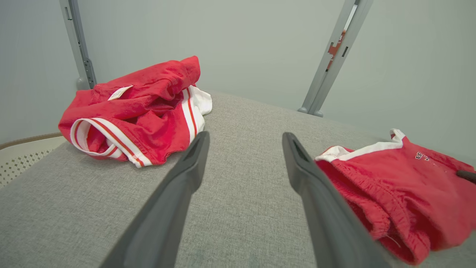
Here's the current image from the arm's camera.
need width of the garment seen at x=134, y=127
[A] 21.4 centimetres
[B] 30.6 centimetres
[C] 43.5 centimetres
[A] 21.4 centimetres

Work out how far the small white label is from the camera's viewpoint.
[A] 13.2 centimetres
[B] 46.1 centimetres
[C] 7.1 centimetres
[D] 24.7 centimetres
[D] 24.7 centimetres

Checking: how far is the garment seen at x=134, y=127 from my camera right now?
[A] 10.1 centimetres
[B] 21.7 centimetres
[B] 21.7 centimetres

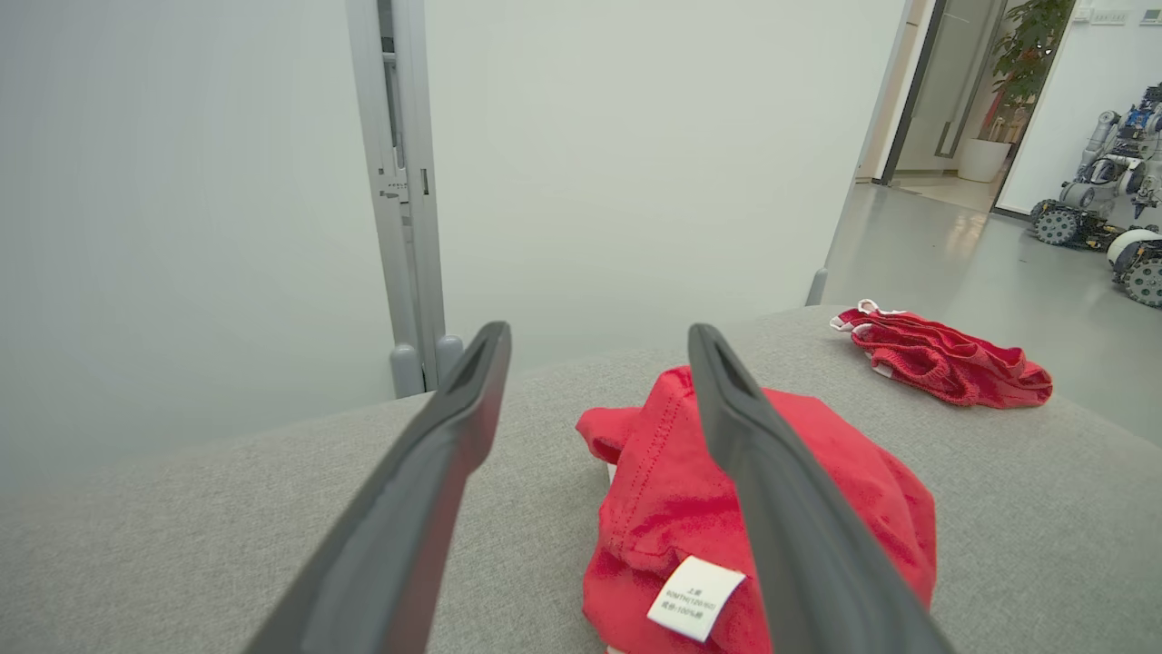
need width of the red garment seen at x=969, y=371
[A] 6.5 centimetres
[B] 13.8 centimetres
[A] 6.5 centimetres

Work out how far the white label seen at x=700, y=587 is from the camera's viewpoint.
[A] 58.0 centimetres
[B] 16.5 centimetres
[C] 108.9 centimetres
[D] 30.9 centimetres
[B] 16.5 centimetres

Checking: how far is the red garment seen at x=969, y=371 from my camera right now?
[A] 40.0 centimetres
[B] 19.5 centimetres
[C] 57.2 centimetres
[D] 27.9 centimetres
[A] 40.0 centimetres

